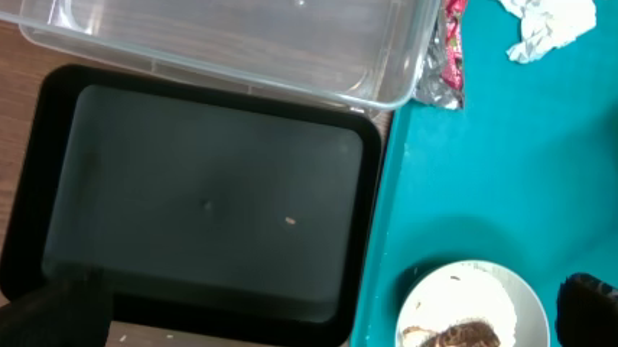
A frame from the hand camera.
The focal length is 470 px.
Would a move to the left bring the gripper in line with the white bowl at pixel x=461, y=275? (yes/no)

No.

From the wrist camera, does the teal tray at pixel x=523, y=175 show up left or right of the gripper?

Right.

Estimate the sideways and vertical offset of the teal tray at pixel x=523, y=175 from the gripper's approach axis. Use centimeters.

Right by 16.7 cm, down by 15.1 cm.

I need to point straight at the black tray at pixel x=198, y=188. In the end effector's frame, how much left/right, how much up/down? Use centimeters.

Left by 11.6 cm, down by 15.0 cm.

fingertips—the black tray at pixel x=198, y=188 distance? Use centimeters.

32.3 cm.

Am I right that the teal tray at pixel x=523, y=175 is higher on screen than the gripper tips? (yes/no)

Yes.

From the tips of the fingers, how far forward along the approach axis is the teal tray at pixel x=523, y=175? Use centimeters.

28.5 cm.

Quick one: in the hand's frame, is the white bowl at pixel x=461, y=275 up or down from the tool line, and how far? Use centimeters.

Down by 21.4 cm.

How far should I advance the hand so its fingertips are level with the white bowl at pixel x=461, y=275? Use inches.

9.0 in.

